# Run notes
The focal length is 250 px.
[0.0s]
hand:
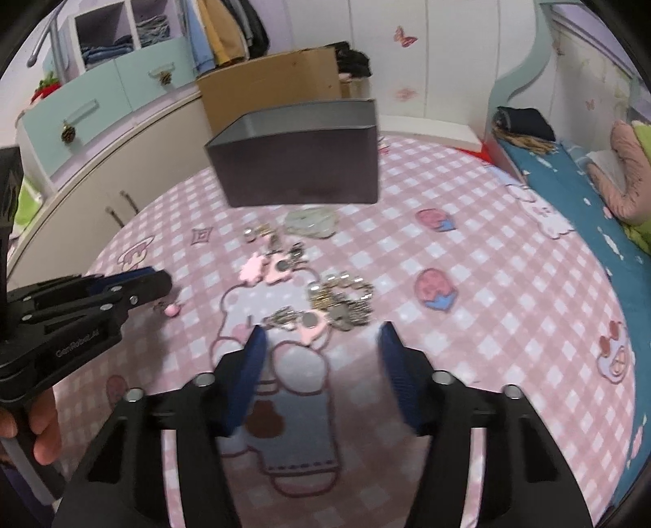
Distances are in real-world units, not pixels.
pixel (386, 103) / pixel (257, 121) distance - 131 cm.
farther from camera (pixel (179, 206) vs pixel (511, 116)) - Pixel (511, 116).
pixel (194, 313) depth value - 16 cm.
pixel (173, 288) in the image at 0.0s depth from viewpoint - 17 cm.
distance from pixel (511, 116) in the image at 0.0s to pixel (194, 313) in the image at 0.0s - 142 cm.
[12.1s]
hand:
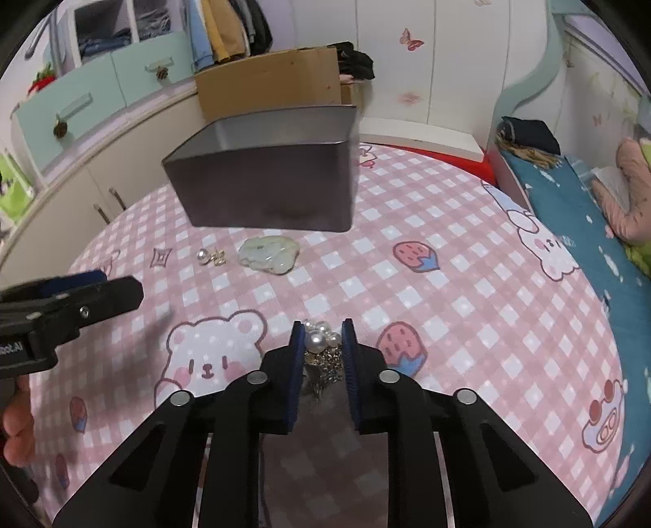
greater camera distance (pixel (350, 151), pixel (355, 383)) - Pixel (350, 151).
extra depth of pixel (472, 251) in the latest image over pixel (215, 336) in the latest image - 2 cm.
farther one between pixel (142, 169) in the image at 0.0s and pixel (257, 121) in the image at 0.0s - Pixel (142, 169) in the image at 0.0s.
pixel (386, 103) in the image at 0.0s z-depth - 117 cm.
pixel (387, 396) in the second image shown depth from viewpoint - 7 cm.
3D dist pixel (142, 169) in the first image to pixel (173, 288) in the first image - 69 cm.
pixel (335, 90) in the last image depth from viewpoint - 77 cm.
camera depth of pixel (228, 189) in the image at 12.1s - 16 cm.
